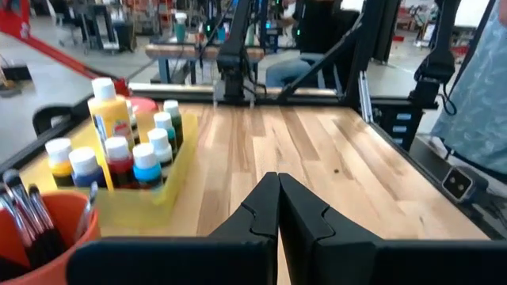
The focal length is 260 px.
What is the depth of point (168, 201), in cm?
34.4
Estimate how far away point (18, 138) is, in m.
2.140
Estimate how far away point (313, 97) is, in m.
0.814
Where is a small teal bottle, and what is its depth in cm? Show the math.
Position in the image: (146, 165)
Opposite edges: (133, 168), (160, 165)
Size in pixels = sqrt((160 - 133)^2 + (168 - 165)^2) = 27 px
True size ≈ 3.3 cm
Distance from the camera = focal length * true size / size in pixels = 260 * 3.3 / 27 = 31.8 cm
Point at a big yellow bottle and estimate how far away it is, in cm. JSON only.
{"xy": [106, 104], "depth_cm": 35.3}
